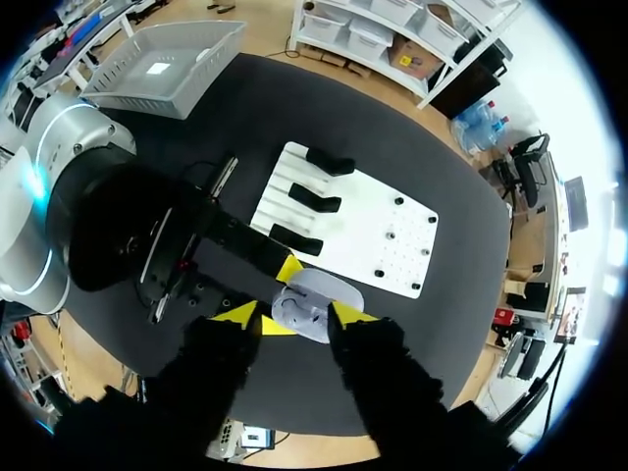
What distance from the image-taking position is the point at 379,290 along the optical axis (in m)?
0.298

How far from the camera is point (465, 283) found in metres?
0.332

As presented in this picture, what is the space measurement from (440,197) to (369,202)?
0.560 feet

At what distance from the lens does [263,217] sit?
0.278 m

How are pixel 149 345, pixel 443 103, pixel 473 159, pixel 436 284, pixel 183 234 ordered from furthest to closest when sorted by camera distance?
pixel 473 159, pixel 443 103, pixel 436 284, pixel 149 345, pixel 183 234

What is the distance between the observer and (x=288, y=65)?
326 millimetres

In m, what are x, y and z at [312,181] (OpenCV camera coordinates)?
(0.015, -0.069, 0.293)

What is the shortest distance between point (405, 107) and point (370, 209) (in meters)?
1.536

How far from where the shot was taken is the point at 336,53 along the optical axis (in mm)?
1191

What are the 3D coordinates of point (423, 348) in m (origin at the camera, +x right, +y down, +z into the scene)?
(0.235, 0.232, 0.302)

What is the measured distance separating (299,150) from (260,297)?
0.219 meters

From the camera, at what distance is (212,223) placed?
0.387 ft

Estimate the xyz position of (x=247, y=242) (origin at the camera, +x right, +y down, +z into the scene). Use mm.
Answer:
(-32, 8, 122)

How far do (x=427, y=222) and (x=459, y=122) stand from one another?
179.7cm

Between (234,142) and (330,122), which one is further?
(330,122)

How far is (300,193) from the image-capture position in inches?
10.40

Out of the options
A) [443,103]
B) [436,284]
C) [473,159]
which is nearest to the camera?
[436,284]

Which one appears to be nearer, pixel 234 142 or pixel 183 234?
pixel 183 234

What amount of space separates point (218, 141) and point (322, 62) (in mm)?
1516

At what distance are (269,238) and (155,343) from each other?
0.987 feet

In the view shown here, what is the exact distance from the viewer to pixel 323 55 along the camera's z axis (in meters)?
1.188

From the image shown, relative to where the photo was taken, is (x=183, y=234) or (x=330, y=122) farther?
(x=330, y=122)

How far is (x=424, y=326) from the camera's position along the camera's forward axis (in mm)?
306
